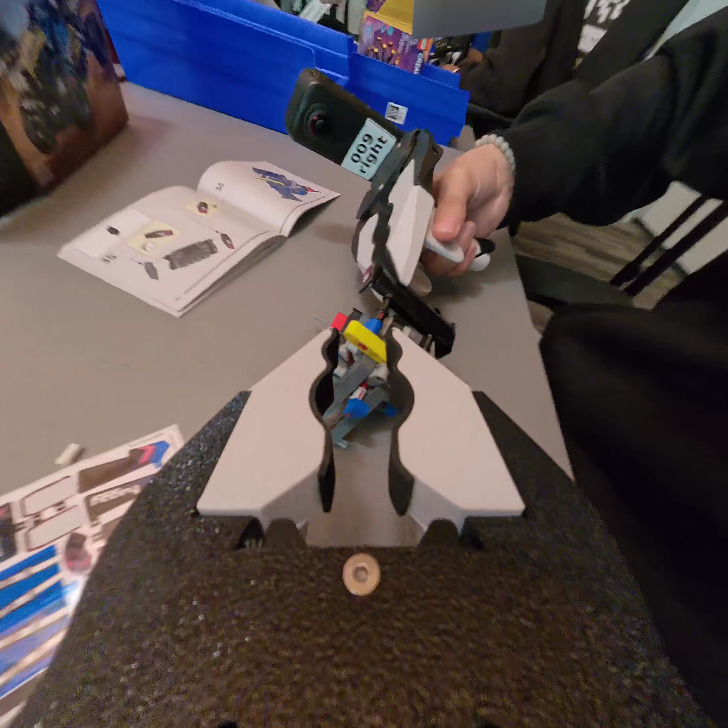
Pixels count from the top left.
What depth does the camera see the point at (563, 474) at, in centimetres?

The camera is 7.1 cm from the point at (563, 474).

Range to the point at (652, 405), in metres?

0.209 m.

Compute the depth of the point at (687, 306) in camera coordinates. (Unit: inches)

9.5 in.

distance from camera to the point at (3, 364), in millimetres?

Around 166 mm.

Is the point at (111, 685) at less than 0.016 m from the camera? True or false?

False.

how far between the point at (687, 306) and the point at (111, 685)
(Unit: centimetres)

Approximately 36.3 cm.

